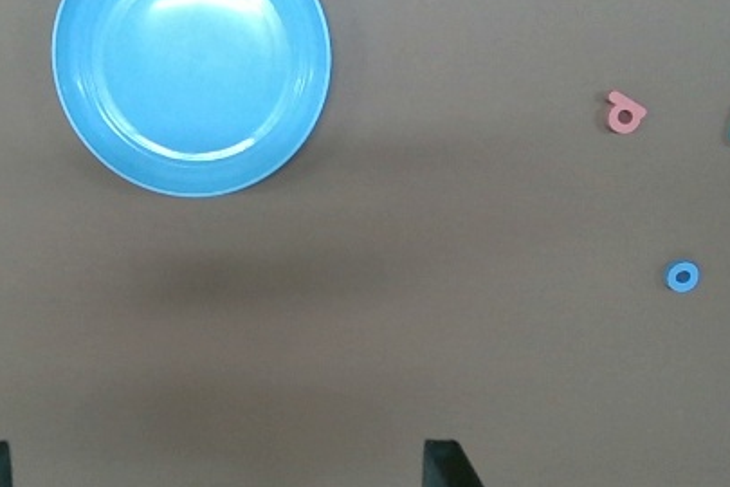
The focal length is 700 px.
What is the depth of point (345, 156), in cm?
53.4
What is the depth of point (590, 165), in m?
0.53
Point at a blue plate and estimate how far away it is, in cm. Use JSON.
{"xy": [191, 38], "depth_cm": 51.2}
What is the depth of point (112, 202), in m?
0.55
